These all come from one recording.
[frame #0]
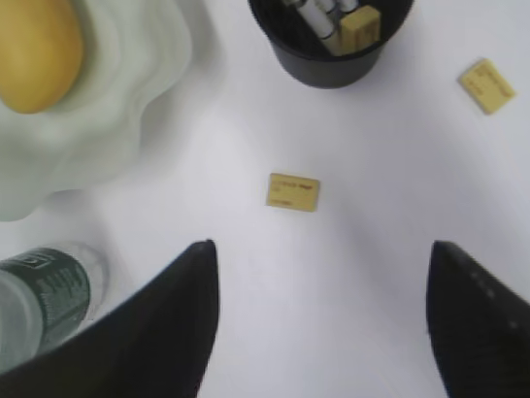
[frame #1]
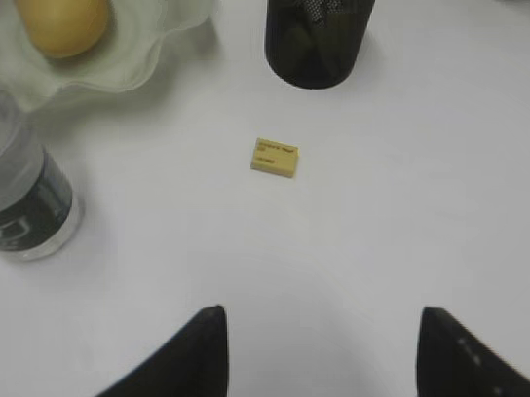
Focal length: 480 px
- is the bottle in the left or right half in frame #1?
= left
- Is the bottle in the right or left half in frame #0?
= left
